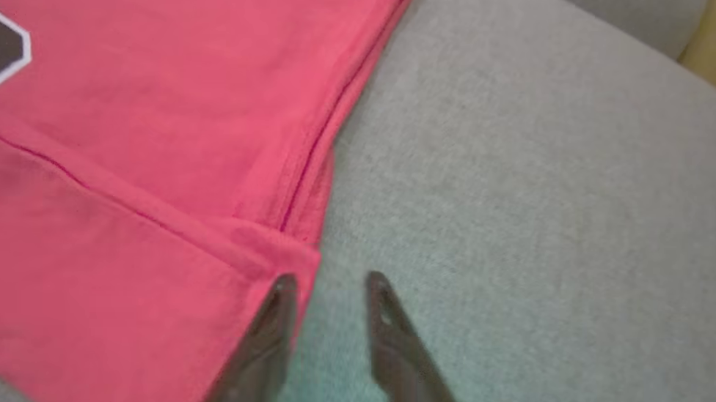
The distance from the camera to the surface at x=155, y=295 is 11.2cm.
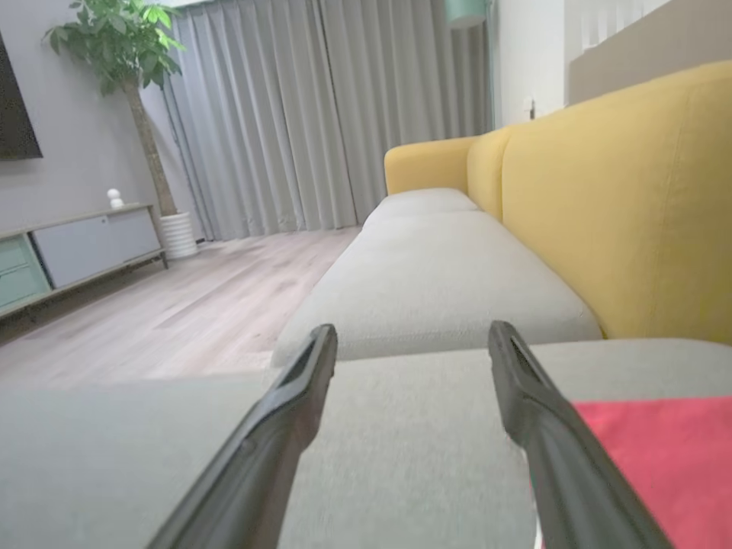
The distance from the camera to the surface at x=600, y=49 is 123.3cm.
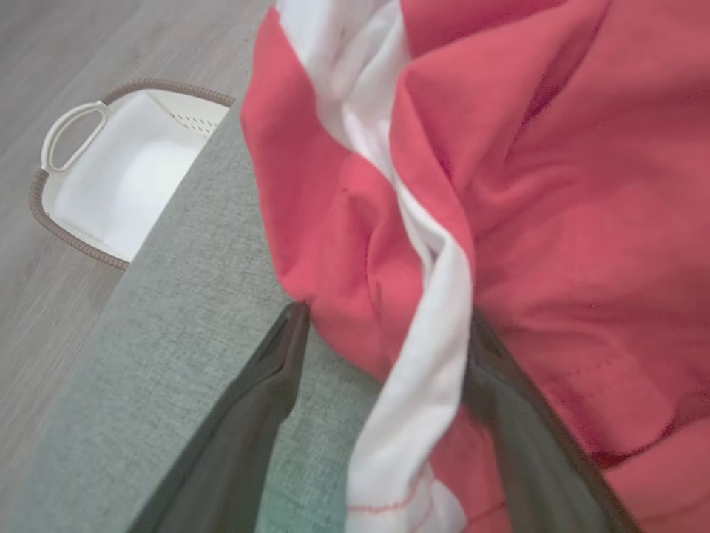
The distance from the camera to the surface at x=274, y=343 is 8.8cm.
